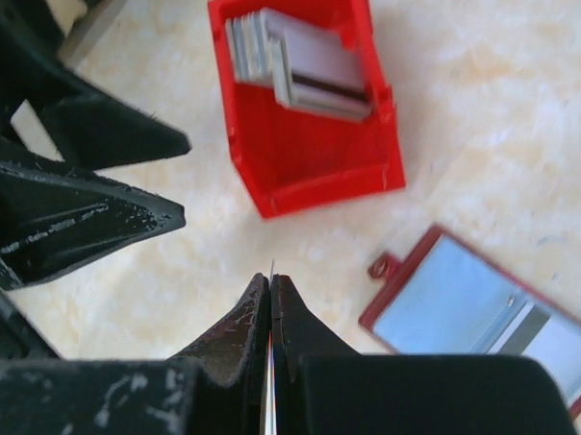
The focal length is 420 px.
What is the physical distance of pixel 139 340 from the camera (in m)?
0.40

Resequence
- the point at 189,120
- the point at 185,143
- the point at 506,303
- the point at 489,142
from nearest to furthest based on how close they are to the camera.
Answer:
the point at 185,143
the point at 506,303
the point at 489,142
the point at 189,120

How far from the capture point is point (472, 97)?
34.7 centimetres

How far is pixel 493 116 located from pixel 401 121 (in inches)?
2.87

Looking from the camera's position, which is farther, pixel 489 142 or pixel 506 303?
pixel 489 142

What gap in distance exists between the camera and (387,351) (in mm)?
336

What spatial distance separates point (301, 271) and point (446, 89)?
0.20 m

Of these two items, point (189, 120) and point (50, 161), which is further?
point (189, 120)

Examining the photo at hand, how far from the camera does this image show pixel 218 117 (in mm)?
410

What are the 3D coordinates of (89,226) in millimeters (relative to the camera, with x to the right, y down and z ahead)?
(-93, 4, 190)

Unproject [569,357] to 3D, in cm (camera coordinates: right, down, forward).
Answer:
(19.7, 9.9, 29.2)

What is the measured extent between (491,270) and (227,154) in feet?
0.82

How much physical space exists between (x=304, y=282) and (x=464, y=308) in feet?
0.42

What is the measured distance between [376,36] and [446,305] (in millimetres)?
242

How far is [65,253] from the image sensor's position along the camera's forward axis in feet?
0.64

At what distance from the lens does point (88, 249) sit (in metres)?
0.20

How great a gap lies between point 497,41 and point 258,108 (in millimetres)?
208

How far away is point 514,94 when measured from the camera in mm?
338

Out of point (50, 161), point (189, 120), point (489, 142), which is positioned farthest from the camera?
point (189, 120)

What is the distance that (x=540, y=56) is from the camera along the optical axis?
33.7 centimetres

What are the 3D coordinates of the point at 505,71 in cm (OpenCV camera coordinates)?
(17.6, -12.0, 34.3)

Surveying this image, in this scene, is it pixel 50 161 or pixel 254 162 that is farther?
pixel 254 162

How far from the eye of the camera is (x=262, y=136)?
36.2 centimetres
